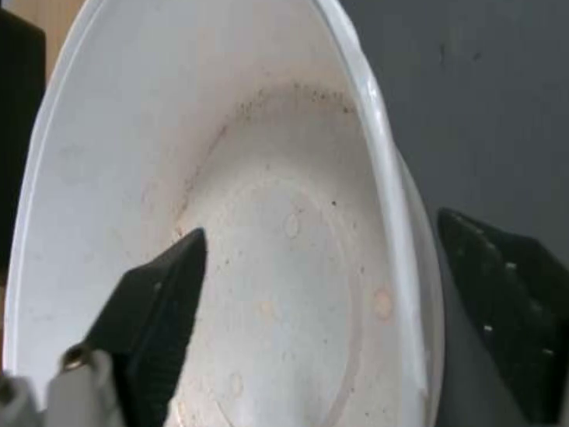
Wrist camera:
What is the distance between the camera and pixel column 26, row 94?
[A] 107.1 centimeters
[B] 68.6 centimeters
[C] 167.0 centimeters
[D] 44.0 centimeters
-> D
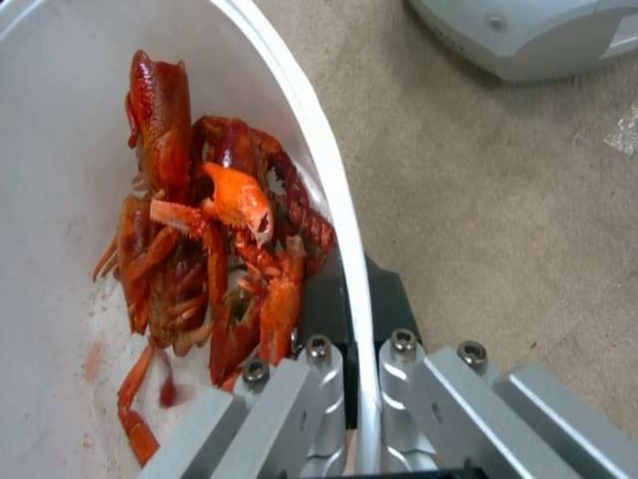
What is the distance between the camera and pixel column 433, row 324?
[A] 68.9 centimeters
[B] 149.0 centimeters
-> A
